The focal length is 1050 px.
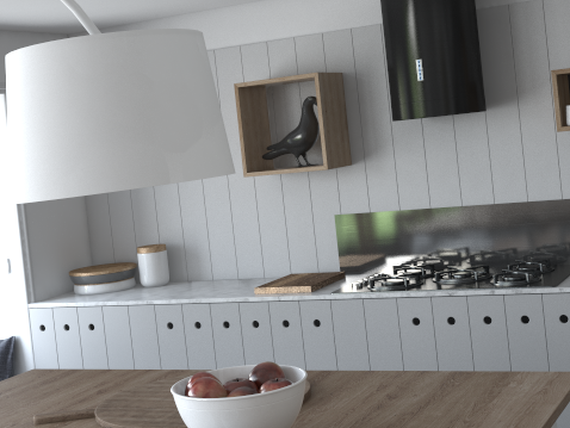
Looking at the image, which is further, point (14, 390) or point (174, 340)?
point (174, 340)

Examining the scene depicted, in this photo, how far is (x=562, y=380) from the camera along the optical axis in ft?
9.13

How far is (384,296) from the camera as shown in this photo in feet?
14.8

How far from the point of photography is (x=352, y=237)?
5172 mm

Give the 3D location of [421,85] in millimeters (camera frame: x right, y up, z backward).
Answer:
(583, 552, -4499)

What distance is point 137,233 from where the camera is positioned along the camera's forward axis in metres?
5.72

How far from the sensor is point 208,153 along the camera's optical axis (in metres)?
1.99

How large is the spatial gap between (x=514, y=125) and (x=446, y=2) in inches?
26.9

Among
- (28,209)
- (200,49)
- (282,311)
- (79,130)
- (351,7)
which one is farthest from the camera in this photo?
(28,209)

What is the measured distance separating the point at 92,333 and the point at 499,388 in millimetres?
2867

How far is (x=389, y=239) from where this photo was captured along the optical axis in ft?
16.7

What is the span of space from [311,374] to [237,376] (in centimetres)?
60

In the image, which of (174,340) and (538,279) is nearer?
(538,279)

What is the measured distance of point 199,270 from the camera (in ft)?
18.3

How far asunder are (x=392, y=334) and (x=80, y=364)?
5.48ft

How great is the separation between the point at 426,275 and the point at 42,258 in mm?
2028

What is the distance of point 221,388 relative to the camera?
239cm

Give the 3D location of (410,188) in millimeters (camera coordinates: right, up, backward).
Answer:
(596, 121, -5014)

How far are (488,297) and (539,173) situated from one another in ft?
2.42

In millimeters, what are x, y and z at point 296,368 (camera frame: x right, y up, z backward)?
(28, -365, -2514)

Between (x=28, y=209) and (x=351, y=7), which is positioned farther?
(x=28, y=209)

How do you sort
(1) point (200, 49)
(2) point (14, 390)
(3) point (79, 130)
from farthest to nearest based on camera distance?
(2) point (14, 390)
(1) point (200, 49)
(3) point (79, 130)

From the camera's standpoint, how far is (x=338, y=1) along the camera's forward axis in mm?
5074
